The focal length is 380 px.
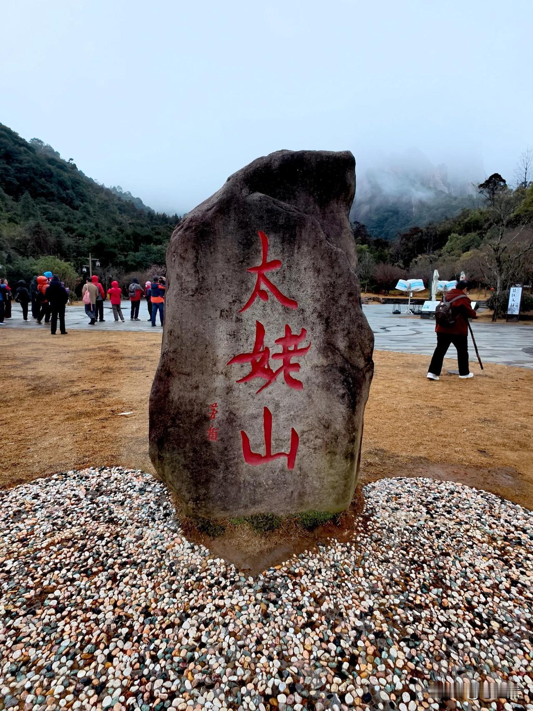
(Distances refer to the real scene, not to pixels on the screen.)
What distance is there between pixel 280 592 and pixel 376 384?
5021mm

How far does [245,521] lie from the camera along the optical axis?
8.43ft

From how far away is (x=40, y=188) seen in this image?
4806 centimetres

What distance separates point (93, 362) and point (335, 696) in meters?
7.63

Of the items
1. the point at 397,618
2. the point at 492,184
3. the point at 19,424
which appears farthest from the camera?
the point at 492,184

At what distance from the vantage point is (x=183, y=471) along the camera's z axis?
8.25 feet

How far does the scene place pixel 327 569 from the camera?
7.60 ft

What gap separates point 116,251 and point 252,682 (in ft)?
150

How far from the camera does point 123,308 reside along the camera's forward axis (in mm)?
27250

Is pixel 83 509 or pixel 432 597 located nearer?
pixel 432 597

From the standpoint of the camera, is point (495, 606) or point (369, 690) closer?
point (369, 690)

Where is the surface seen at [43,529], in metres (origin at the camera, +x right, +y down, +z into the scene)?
(-1.56, 1.21, 2.63)

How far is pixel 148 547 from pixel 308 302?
190 centimetres

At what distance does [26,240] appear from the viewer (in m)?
32.5

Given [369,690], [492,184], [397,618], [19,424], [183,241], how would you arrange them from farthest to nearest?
[492,184] → [19,424] → [183,241] → [397,618] → [369,690]

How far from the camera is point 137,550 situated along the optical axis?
242 cm

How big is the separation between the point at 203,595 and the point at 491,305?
75.2 ft

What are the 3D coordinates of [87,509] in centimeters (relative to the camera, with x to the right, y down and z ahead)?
(-135, 117, 285)

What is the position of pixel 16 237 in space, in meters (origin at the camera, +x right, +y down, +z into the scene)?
(-21.36, -10.07, 32.12)

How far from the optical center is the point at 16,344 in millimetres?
9805

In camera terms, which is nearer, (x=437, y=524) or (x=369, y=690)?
(x=369, y=690)

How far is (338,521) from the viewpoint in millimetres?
2678

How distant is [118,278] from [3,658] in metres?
41.1
